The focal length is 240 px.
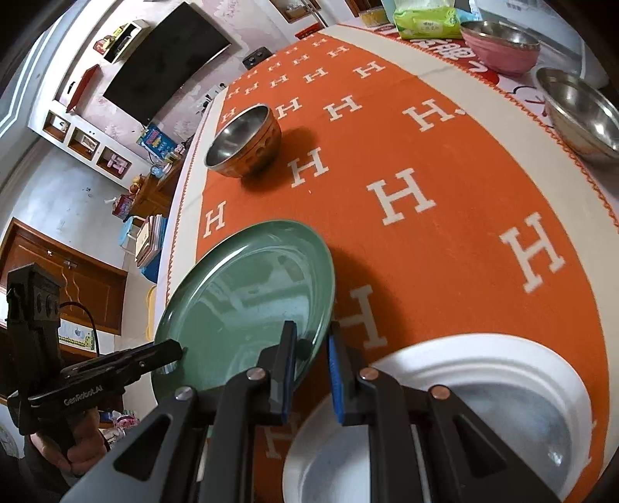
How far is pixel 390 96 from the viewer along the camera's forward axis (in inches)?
8.86

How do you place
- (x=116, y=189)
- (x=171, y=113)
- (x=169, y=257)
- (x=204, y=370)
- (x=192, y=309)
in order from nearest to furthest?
(x=204, y=370) → (x=192, y=309) → (x=169, y=257) → (x=171, y=113) → (x=116, y=189)

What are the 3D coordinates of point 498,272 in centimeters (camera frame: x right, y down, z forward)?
(12.5, 0.4, 12.2)

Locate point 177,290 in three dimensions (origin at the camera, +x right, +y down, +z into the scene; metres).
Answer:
(-0.128, 0.023, 0.202)

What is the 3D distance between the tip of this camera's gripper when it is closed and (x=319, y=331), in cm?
1.3

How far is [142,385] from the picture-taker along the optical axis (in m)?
1.622

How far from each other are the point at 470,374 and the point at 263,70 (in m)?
0.789

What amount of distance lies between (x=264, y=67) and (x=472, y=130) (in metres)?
0.671

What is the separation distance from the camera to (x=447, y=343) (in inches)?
4.42

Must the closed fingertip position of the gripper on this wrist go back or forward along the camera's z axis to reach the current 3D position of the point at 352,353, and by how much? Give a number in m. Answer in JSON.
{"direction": "back", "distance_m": 0.033}

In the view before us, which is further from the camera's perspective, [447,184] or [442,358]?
[447,184]

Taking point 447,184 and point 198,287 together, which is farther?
point 198,287

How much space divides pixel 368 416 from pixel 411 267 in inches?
4.60

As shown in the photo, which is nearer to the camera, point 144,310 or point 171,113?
point 171,113

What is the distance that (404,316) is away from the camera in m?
0.148

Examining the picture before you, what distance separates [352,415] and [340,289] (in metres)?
0.120

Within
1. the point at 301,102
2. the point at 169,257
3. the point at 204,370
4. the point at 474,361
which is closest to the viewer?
the point at 474,361

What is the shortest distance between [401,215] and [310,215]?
84mm

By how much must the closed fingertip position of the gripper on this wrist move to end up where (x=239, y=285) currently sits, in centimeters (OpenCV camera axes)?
(-5.6, -2.2, 4.9)

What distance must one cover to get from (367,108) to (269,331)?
10.45 inches

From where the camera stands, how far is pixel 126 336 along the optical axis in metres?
2.077

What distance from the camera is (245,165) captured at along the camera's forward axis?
0.825 ft

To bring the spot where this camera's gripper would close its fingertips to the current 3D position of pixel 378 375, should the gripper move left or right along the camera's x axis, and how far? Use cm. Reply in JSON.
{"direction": "right", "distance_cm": 2.3}

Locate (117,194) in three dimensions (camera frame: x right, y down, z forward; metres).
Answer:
(-2.231, -0.834, 1.958)

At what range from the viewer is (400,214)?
173 millimetres

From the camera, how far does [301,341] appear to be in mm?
129

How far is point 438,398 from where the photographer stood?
0.205 ft
